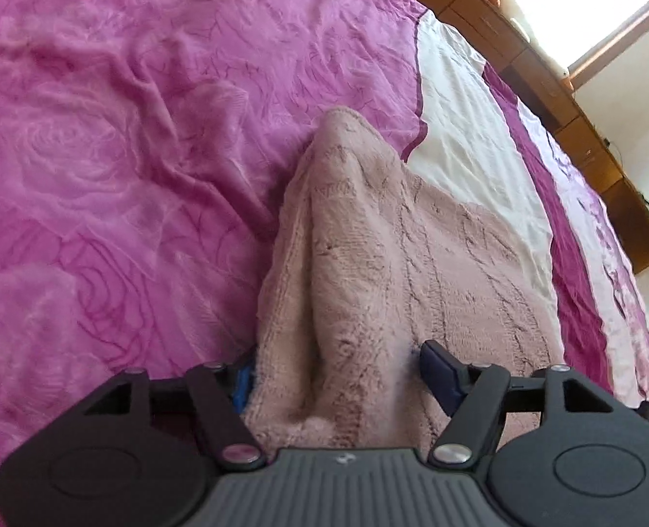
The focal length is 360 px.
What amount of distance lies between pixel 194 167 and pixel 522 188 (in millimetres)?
529

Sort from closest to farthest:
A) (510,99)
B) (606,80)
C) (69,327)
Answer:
(69,327), (510,99), (606,80)

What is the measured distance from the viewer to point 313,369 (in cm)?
12.4

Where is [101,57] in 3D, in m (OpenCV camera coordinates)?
(-0.134, -0.121, 0.158)

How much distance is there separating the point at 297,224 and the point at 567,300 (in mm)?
449

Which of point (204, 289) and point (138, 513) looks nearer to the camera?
point (138, 513)

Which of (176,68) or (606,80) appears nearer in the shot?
(176,68)

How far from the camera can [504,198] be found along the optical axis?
428mm

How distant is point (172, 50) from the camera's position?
0.19 m

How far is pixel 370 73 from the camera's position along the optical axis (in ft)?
1.20

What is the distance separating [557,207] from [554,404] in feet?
2.35

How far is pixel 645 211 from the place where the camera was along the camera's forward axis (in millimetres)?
1626

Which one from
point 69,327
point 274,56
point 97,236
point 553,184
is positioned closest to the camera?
point 69,327

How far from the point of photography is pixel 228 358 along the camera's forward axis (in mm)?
137

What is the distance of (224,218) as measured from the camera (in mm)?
170

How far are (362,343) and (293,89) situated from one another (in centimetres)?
21.5

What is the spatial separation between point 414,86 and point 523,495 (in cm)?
49.4

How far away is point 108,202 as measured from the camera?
0.14 meters

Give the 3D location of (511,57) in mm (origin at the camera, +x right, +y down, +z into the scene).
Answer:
(1123, -1270, 1729)

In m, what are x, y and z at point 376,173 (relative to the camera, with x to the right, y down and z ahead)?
(0.028, -0.049, 0.191)

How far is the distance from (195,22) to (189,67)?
2.66 inches

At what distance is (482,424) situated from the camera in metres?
0.07
